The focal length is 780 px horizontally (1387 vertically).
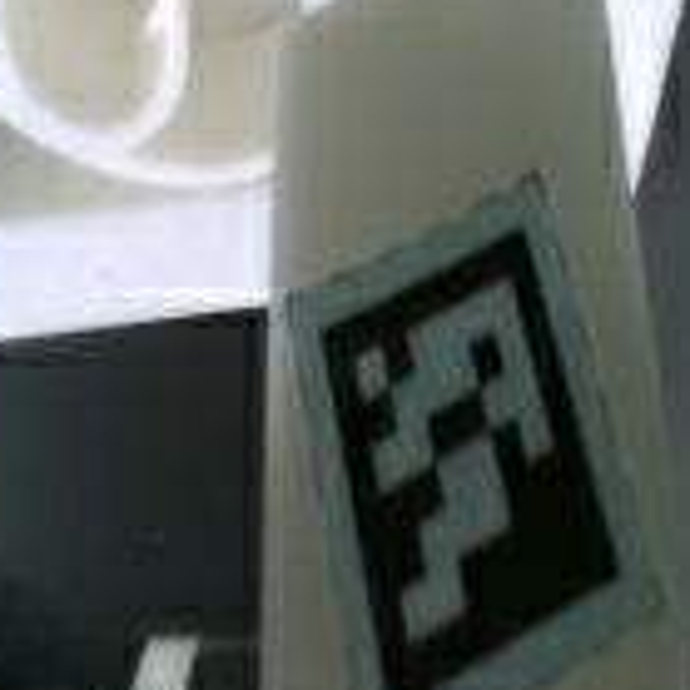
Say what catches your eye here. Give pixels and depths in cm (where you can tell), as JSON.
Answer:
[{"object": "leg", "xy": [454, 330]}, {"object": "seat", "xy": [121, 7], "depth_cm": 14.8}]

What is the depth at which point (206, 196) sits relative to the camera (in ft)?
0.505

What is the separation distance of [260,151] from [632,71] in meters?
0.072

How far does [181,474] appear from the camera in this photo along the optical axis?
0.252 meters

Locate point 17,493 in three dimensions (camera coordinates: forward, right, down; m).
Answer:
(0.250, -0.099, 0.025)

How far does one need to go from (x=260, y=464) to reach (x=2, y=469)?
75 millimetres

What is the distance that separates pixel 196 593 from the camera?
289mm

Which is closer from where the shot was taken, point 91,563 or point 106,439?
point 106,439

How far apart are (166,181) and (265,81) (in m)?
0.022

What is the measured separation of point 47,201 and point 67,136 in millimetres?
14

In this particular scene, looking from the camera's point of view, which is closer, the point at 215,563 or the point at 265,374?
the point at 265,374

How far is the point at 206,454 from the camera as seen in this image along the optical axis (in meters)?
0.248

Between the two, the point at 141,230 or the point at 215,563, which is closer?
the point at 141,230

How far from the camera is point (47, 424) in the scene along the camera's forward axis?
9.22 inches

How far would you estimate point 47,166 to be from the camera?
155 millimetres

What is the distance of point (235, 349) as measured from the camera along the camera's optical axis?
0.225 m

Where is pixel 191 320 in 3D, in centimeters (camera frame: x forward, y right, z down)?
(21.8, -4.2, -0.4)

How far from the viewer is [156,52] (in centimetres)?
14.3
